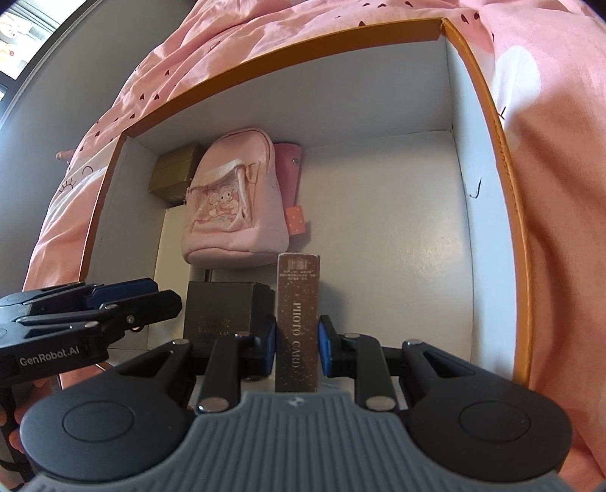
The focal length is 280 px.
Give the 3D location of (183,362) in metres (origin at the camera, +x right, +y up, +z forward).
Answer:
(-0.034, -0.031, 0.074)

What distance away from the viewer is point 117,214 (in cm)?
22.7

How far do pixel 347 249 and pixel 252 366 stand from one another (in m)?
0.146

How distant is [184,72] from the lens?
39.5 cm

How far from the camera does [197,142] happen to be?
24.7 cm

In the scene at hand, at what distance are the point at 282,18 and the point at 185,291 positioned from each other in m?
0.432

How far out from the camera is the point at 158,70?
416mm

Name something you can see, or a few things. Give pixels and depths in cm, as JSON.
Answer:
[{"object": "pink wallet", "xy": [288, 170], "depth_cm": 23.8}, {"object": "brown photo card box", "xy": [297, 322], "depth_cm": 13.1}, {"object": "black box", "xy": [224, 314], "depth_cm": 21.0}, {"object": "backpack", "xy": [235, 201], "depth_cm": 20.4}]

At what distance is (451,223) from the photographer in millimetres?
185

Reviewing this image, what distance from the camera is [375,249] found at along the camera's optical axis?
0.682 feet

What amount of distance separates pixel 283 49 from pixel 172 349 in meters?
0.175

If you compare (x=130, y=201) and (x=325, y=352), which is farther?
(x=130, y=201)

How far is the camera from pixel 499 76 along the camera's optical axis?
15.7 cm

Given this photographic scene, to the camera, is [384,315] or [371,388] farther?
[384,315]

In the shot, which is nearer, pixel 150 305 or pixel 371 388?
pixel 371 388

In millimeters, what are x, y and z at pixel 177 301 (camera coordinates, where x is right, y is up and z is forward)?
(-76, -29, 166)

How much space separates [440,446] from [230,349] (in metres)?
0.065

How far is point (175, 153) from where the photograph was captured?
0.835 feet
